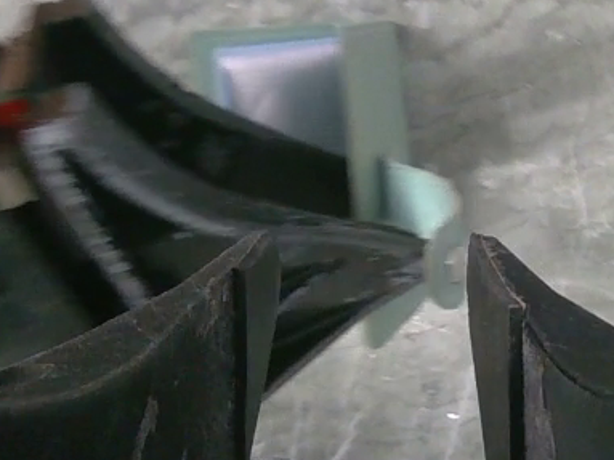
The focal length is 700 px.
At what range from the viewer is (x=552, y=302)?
9.9 cm

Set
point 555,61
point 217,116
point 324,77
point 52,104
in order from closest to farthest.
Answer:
point 52,104
point 217,116
point 555,61
point 324,77

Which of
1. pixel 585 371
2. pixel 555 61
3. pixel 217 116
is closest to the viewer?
pixel 585 371

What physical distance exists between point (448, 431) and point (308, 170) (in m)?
0.142

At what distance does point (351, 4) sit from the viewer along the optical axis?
27.3cm

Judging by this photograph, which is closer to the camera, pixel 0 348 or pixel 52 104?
pixel 52 104

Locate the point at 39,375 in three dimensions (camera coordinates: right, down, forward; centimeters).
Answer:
(-2.9, 1.6, 8.3)

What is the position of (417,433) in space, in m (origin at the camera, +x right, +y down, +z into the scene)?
(0.049, 0.089, 0.309)

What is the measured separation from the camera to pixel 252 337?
0.129 metres

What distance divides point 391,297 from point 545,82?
0.337ft

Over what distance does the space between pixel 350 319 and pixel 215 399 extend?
0.113 metres

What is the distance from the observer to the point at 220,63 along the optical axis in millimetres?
304

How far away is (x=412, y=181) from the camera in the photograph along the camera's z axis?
8.44 inches

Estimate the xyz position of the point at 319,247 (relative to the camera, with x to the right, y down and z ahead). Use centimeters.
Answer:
(0.4, 0.5, 19.5)

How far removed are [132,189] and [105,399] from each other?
0.319 feet

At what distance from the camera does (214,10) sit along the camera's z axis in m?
0.300

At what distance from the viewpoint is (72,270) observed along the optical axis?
17.1 centimetres

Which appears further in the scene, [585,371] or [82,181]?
[82,181]

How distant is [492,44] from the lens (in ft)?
0.831

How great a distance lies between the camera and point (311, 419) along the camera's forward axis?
33.1 cm

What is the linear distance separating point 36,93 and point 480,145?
0.535 ft

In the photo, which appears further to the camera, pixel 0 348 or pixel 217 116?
pixel 217 116

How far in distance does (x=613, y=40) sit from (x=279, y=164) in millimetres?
128
